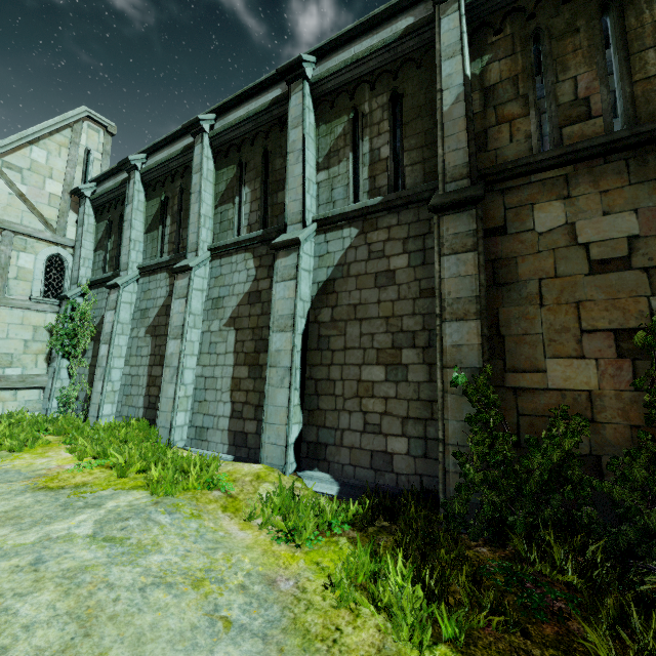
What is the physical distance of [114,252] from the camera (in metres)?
12.9

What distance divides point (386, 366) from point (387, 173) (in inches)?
163

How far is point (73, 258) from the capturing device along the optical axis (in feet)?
45.3

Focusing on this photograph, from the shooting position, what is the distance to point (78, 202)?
14.1 m

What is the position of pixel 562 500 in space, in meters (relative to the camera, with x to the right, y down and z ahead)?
(3.27, 2.41, 4.57)

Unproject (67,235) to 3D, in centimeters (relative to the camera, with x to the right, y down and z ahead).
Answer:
(-1088, -387, 1368)

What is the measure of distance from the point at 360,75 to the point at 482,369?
7201 millimetres

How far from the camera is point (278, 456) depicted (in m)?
6.53

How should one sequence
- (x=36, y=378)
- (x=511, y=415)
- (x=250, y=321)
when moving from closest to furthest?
(x=511, y=415) → (x=250, y=321) → (x=36, y=378)

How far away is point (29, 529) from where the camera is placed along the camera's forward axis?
12.3ft

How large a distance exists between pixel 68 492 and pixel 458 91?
932 cm

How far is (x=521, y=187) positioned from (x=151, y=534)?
7532 millimetres

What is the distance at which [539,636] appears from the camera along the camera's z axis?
2811mm

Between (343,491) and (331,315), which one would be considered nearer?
(343,491)

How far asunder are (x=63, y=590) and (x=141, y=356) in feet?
28.5

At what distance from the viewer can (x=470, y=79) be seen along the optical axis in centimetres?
641

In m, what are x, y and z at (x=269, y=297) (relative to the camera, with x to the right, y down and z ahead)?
(-1.47, -0.75, 8.18)

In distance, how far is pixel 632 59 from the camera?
16.9 ft

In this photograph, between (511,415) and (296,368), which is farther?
(296,368)

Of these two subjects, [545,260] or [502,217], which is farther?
[502,217]

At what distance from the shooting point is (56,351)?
1233cm

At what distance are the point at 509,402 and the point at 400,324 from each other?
7.31 ft

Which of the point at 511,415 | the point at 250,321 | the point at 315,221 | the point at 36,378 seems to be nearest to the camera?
the point at 511,415
